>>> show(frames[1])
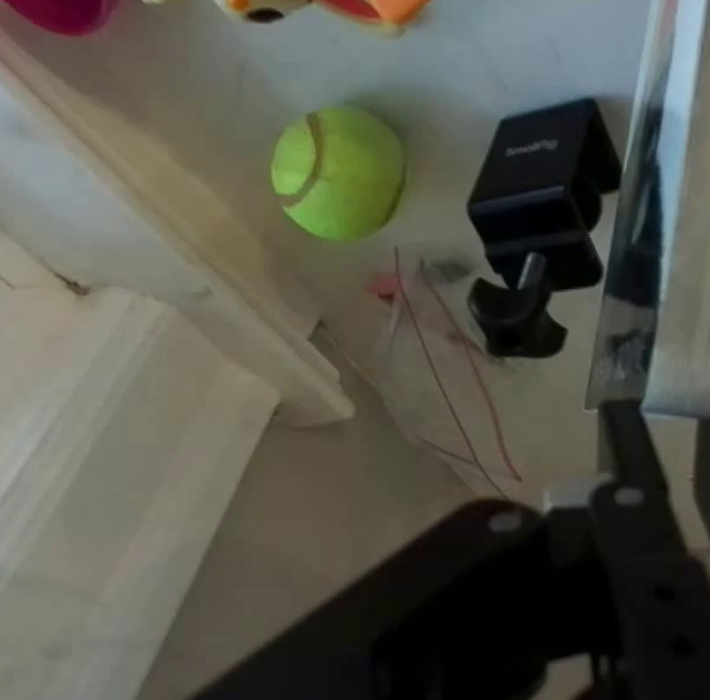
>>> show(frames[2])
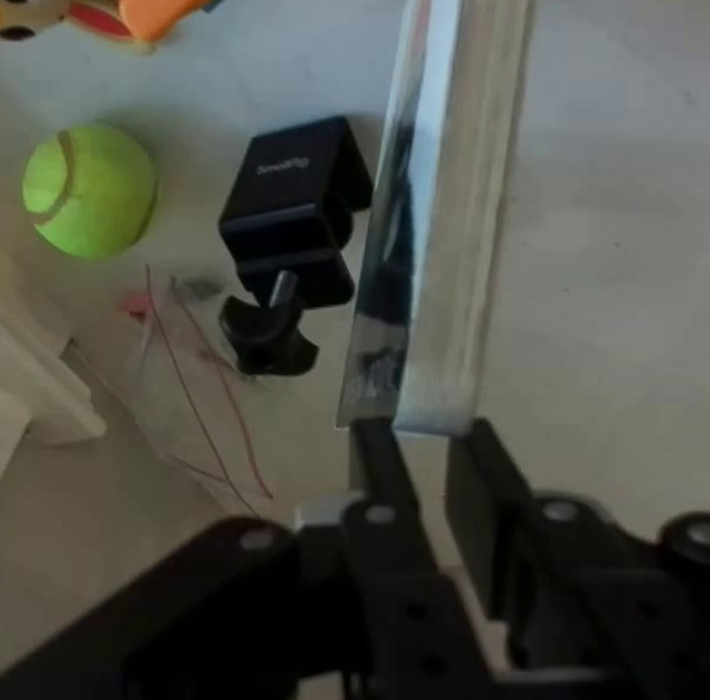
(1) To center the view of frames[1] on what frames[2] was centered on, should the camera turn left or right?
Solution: right
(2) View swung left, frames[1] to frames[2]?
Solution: no
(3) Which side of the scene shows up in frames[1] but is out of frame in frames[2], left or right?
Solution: left
